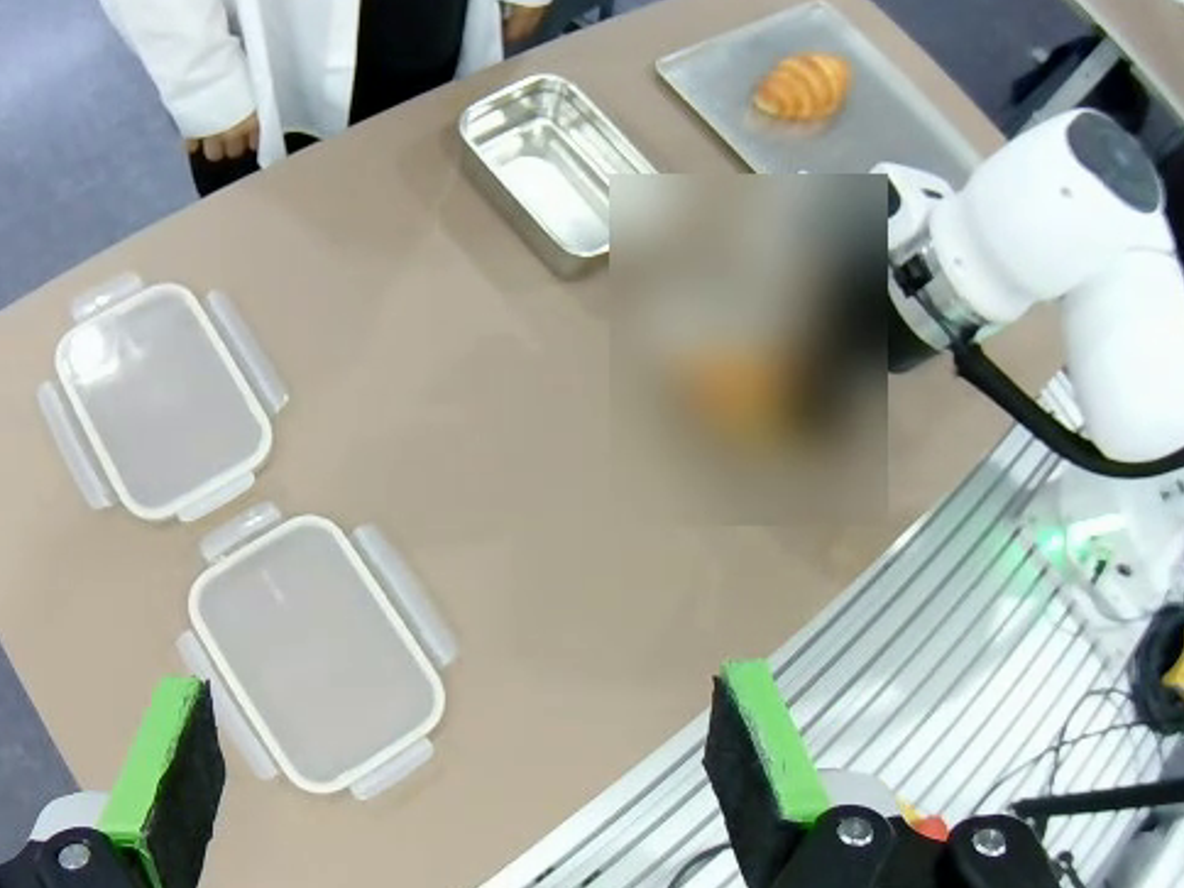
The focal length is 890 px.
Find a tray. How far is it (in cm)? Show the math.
Position in the image: (544, 150)
Opposite edges: (490, 98), (608, 225)
Size in the image = sqrt((608 - 490)**2 + (225 - 98)**2) = 173 px
Actual size ~ 16.1 cm
Depth = focal length * actual size / size in the image = 890 * 16.1 / 173 = 82.8 cm
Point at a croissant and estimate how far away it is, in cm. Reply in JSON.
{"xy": [803, 89], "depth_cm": 84.0}
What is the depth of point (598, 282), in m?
0.77
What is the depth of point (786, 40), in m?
0.92
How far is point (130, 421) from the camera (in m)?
0.67
